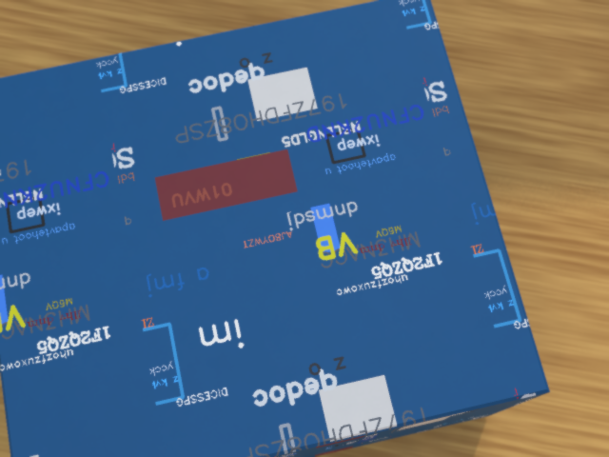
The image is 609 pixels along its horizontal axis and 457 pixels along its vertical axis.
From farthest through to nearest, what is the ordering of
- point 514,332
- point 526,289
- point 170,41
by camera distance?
point 170,41 > point 526,289 > point 514,332

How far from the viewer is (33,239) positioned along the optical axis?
0.725ft

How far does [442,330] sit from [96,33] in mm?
186

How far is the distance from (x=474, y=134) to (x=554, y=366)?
3.39 inches

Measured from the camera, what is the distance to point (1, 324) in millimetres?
215

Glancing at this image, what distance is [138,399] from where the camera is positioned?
20.9 centimetres

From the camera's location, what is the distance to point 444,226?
22.1cm

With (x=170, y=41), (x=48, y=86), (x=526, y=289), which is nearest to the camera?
(x=48, y=86)

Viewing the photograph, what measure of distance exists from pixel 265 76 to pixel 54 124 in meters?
0.058

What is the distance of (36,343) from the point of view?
21.3 centimetres

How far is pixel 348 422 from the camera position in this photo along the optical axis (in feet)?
0.680

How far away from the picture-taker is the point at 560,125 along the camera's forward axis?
31.3cm

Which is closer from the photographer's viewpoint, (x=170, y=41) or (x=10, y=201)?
(x=10, y=201)

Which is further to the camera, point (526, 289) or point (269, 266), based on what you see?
point (526, 289)

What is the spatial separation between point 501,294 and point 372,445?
89mm

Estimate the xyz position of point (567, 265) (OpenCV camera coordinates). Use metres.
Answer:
(0.091, 0.013, 0.298)

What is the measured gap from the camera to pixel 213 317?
215 millimetres

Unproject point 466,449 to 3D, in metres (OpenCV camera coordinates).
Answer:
(0.053, 0.072, 0.280)

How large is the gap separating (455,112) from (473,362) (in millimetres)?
66

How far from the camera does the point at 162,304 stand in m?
0.216

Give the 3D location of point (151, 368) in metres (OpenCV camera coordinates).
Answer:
(-0.037, 0.034, 0.211)

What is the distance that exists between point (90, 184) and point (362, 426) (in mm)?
93
